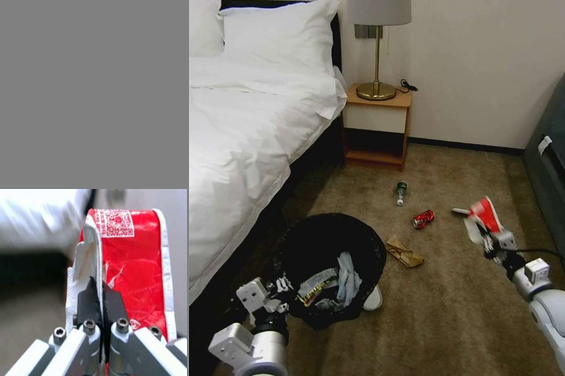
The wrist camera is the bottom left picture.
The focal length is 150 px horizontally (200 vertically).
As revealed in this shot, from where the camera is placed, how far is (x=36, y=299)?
1018mm

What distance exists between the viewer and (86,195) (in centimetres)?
129.1

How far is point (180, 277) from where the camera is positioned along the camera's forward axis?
106.9 cm

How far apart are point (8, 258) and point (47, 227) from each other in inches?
9.77

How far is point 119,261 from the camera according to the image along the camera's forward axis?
154 millimetres

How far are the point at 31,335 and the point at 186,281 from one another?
103.4cm

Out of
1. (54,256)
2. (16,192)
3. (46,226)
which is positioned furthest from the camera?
(54,256)

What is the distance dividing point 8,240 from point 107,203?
86.9 cm

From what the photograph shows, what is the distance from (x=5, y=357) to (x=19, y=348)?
0.066 metres

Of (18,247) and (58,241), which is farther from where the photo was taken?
(58,241)

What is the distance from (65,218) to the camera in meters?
0.893

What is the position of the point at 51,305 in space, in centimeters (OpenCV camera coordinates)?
(-29.0, 12.0, 99.5)

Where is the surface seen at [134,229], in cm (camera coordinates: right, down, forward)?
(4.3, -4.2, 16.0)

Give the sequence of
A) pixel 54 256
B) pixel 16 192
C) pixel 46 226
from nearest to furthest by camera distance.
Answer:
1. pixel 16 192
2. pixel 46 226
3. pixel 54 256

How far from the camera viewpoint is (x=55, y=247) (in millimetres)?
1002

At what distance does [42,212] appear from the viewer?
796 mm

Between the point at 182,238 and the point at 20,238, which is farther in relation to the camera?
the point at 182,238

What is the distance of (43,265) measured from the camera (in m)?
1.041

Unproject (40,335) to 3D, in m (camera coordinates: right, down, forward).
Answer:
(-0.274, 0.209, 0.744)

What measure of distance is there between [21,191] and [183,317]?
3.862 ft

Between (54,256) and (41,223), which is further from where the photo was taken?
(54,256)

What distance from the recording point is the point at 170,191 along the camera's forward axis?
1.075m

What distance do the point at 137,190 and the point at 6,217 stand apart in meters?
0.949
